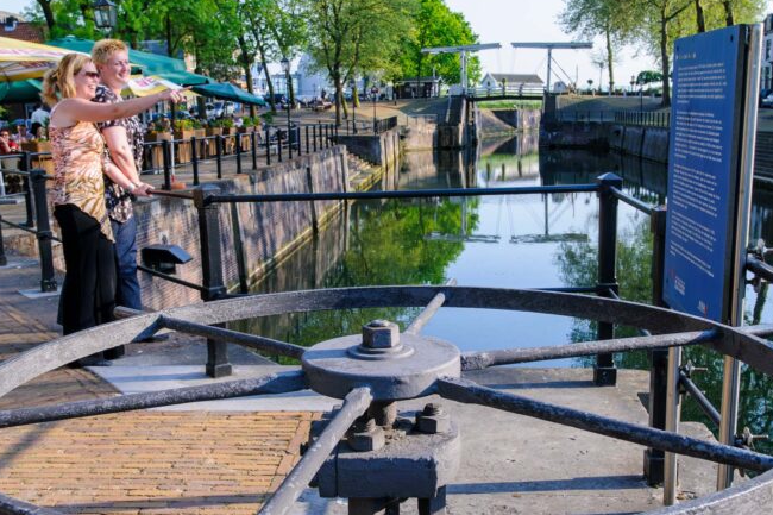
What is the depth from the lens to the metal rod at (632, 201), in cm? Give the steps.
Opposite edges: (610, 188), (653, 209)
True size parallel to the image plane ≈ 21.2 cm
Size in the image = sqrt((653 - 610)^2 + (209 - 188)^2) = 48 px
Focal length ≈ 890 px
Depth = focal length * true size / size in the image = 890 * 21.2 / 48 = 393.1 cm
